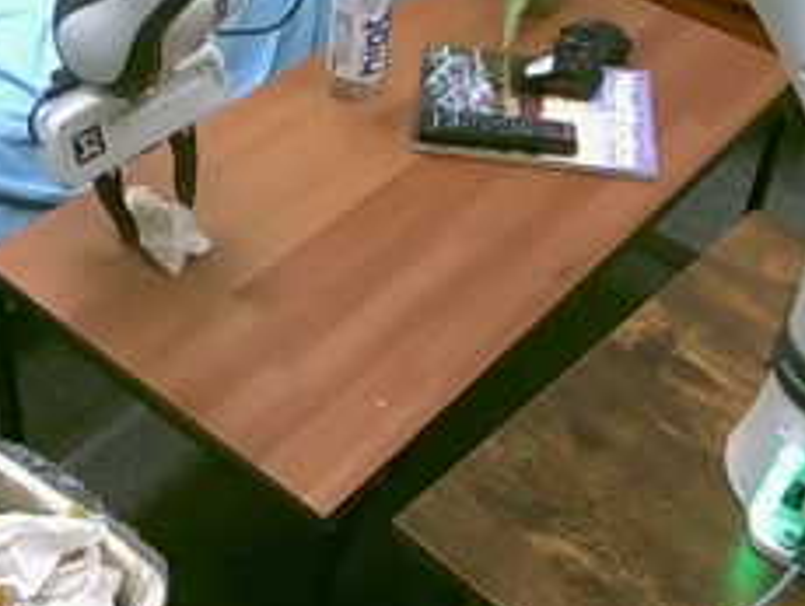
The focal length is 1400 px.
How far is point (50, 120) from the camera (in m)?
1.221
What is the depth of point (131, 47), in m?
1.067
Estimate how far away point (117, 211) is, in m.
1.300
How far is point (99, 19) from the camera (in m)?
1.067
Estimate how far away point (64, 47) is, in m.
1.096
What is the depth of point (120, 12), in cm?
105.7
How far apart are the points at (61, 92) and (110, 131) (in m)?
0.061
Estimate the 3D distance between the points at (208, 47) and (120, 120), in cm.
10.8
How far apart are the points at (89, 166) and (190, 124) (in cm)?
12.0
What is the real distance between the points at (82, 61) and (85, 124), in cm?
16.0
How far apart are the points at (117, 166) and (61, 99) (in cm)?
9.2
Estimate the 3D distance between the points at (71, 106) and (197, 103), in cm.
13.8
